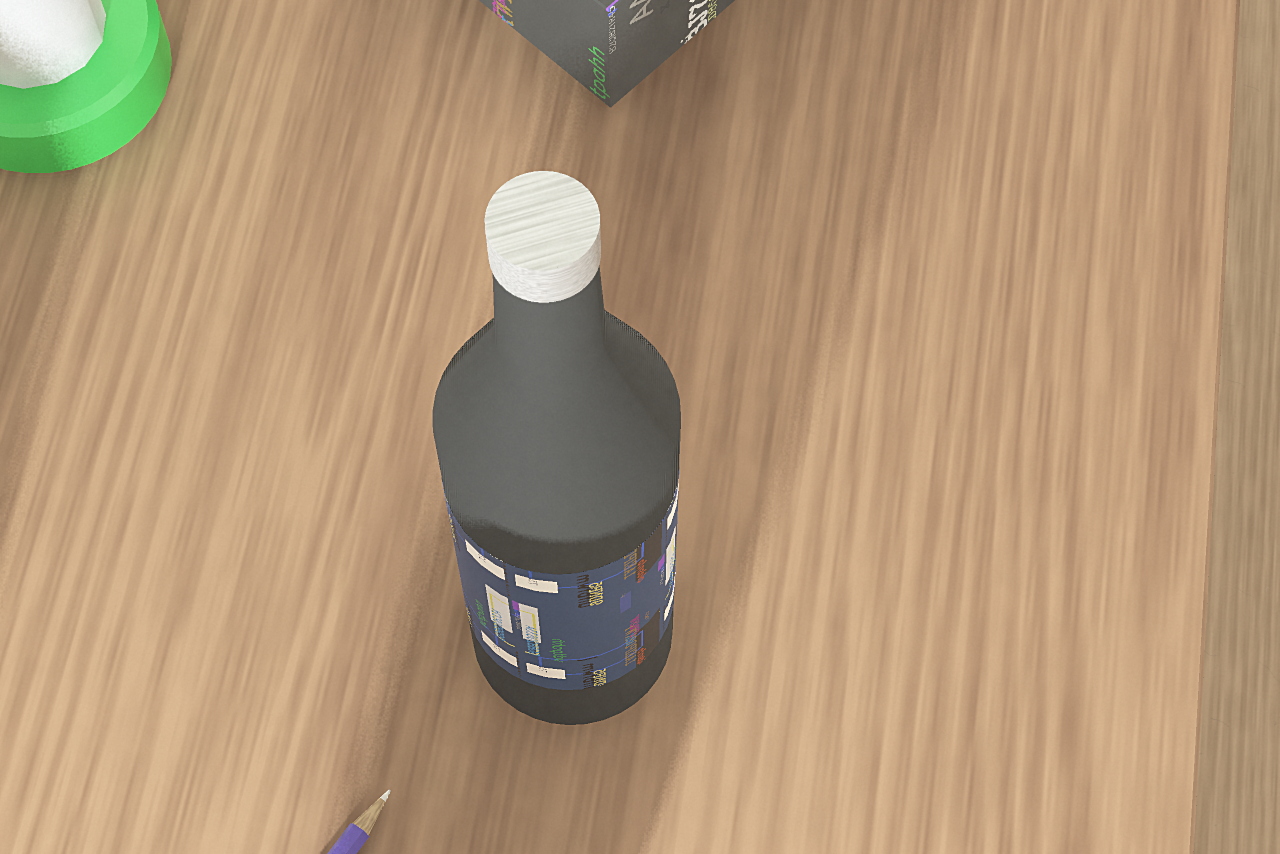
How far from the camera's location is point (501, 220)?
23.03 inches

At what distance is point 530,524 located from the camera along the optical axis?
2.204 ft

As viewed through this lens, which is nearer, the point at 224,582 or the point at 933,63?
the point at 224,582

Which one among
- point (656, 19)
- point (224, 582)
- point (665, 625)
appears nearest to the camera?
point (665, 625)

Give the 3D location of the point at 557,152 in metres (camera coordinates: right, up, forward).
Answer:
(-0.035, 0.115, 0.949)

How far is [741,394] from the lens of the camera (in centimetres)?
89.9

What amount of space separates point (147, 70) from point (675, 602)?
1.025ft

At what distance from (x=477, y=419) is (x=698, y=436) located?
0.799ft

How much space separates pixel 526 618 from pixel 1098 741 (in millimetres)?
233

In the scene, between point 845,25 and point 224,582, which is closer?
point 224,582

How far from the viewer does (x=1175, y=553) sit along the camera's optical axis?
0.870 meters

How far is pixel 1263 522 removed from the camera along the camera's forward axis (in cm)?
171.4

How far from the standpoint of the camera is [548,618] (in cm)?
74.0

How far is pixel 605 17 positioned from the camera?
902mm

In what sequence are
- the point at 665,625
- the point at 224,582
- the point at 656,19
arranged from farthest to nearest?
the point at 656,19
the point at 224,582
the point at 665,625

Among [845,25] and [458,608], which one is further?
[845,25]

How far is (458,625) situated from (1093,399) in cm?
26.7

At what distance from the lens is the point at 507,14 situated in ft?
3.181

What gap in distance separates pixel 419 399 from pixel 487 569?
0.620ft

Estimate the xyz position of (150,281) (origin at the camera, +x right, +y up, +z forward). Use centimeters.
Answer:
(-20.0, 5.9, 92.2)

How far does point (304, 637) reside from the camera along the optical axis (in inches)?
33.65

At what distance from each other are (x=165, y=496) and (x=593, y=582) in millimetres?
238

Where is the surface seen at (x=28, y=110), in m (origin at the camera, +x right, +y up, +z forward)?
(-0.248, 0.128, 0.916)
